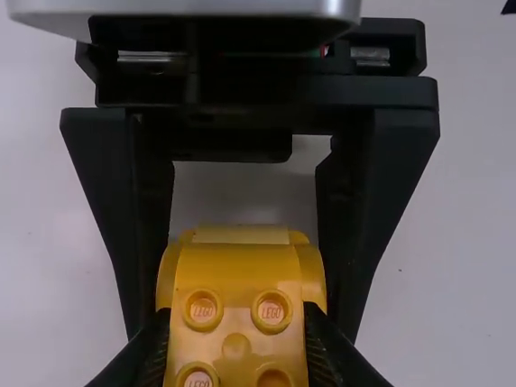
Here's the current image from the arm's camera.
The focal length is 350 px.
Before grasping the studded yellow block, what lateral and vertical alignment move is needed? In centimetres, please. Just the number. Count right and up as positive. [0.0, 1.5]
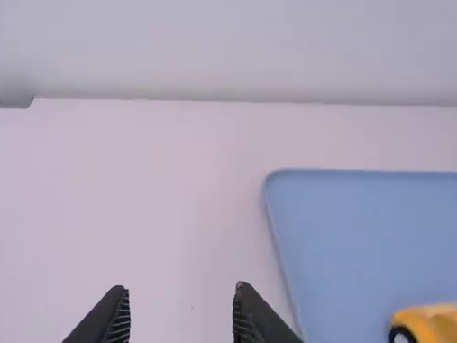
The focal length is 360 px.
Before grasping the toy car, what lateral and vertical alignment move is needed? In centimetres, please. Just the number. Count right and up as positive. [17.0, -13.1]
